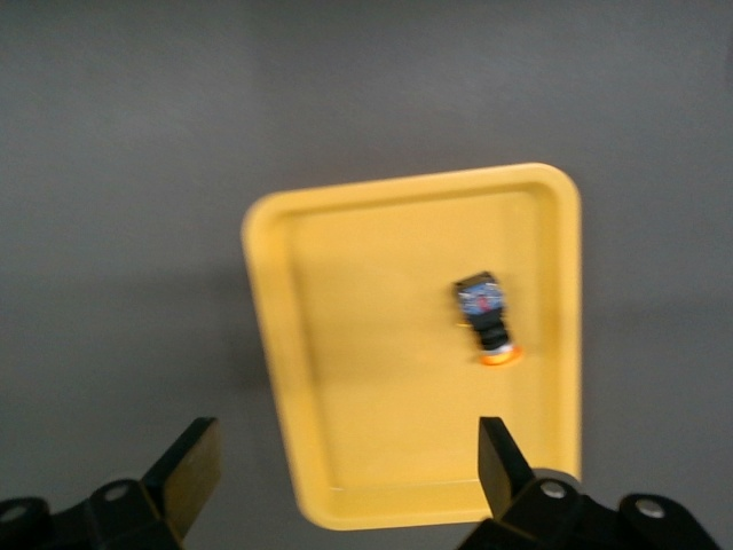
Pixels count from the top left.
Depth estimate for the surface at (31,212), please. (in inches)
about 15.5 in
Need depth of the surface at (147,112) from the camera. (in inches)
about 14.4 in
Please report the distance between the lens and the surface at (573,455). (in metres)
about 0.404 m
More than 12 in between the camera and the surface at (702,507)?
yes
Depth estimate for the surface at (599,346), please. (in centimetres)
about 40.4 cm
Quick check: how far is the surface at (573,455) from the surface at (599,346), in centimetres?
about 10.3 cm
